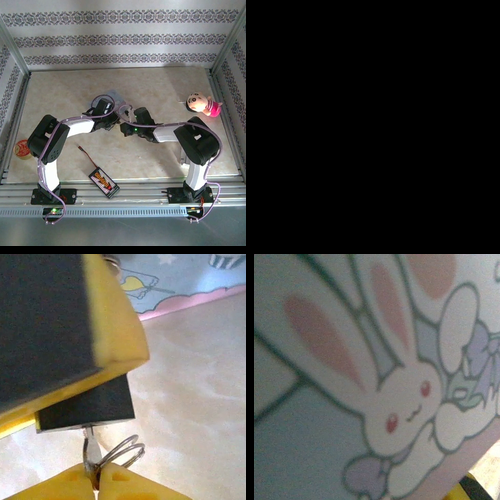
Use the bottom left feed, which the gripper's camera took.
Getting the TCP in line with the padlock @ (86, 407) takes 0.3cm to the left and 2.9cm up.
